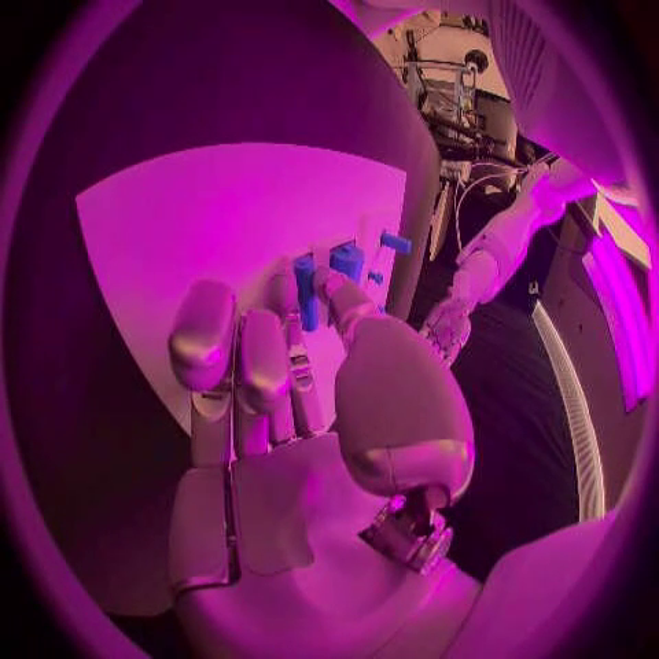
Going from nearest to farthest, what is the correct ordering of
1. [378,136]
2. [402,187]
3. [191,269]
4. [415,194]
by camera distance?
[191,269]
[378,136]
[402,187]
[415,194]

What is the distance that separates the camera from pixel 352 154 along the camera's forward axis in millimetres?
151

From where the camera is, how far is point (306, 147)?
0.112 metres

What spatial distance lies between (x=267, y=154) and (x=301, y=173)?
1.23 inches

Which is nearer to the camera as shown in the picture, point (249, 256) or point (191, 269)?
point (191, 269)

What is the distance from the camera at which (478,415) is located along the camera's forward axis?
2.808 ft

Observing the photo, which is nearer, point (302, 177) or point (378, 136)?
point (302, 177)

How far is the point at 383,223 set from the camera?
247 millimetres

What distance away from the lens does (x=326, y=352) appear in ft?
0.776

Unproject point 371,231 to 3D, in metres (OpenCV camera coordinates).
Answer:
(0.061, -0.103, 0.225)

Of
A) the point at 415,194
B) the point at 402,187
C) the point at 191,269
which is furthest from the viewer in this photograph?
the point at 415,194

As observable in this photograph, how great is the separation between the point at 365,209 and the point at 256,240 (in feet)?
0.478

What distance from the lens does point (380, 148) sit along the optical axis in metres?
0.185

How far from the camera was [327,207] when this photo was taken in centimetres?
15.1

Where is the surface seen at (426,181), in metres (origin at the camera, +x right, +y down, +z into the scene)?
(0.274, -0.321, 0.396)

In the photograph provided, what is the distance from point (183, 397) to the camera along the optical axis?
9.9 centimetres

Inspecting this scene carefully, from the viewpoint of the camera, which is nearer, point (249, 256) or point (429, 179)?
point (249, 256)

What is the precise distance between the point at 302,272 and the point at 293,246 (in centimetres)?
2.2

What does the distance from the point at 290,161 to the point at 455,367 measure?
140.4 cm

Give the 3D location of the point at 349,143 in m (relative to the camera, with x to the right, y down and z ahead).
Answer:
(0.023, -0.144, 0.143)

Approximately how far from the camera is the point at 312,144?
115 millimetres

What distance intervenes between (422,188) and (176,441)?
57.5 centimetres

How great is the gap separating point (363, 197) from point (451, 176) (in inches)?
58.70
